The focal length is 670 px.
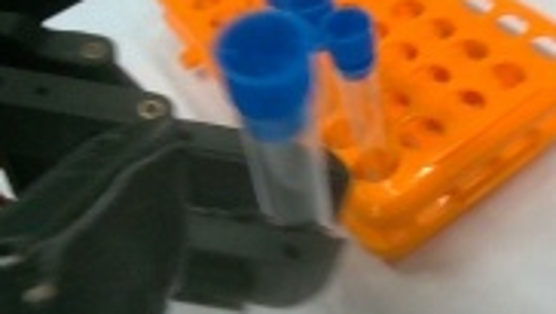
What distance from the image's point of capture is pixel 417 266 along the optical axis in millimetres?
274

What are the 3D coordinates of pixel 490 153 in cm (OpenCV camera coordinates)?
(8.3, -0.1, 25.0)

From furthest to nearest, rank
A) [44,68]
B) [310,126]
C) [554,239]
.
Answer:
[554,239], [44,68], [310,126]

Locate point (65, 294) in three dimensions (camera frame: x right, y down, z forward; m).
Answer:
(-0.020, 0.013, 0.071)

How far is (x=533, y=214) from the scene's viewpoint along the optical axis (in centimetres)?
27.0

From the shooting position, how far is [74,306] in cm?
7.3

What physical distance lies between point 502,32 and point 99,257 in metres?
0.244

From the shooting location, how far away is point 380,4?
1.038 ft

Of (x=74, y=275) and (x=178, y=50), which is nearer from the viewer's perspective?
(x=74, y=275)

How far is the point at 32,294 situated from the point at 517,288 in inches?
8.75

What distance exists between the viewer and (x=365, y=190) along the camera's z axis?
0.247m

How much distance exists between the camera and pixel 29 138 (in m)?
0.162

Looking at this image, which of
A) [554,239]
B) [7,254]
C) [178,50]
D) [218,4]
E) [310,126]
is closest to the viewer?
[7,254]

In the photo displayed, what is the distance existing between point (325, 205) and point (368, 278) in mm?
148

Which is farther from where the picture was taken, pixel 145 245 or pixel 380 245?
pixel 380 245

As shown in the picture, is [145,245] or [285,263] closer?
[145,245]

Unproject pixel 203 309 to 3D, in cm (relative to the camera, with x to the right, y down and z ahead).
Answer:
(-3.0, 6.4, 29.5)

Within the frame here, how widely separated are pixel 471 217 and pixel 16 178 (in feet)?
0.588

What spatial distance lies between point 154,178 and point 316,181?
4.8 cm

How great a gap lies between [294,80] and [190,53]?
29.3 centimetres

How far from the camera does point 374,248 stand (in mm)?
263

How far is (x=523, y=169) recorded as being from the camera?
0.286 metres

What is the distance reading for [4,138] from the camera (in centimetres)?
16.3
